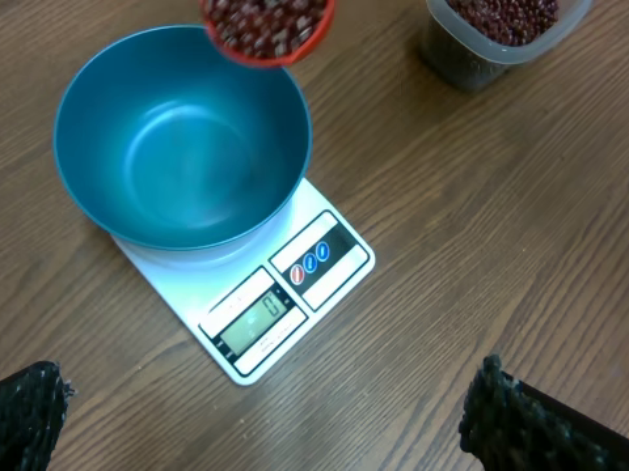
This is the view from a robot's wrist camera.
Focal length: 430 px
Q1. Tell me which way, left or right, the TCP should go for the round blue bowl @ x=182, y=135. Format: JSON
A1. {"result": "left"}

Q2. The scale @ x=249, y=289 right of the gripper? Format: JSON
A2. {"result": false}

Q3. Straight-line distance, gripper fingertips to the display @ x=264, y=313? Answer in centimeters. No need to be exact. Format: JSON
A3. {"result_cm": 23}

